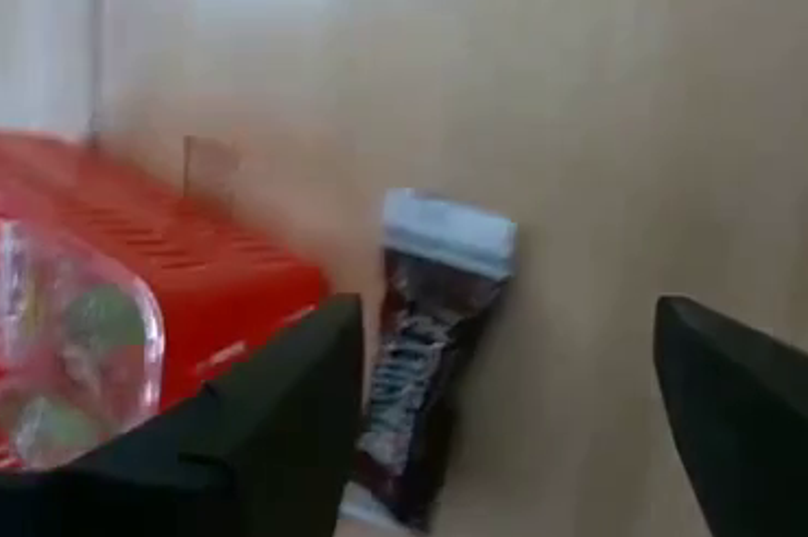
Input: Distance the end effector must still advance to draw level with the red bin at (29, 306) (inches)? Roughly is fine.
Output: 3
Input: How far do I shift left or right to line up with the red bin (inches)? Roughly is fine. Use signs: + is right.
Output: -5
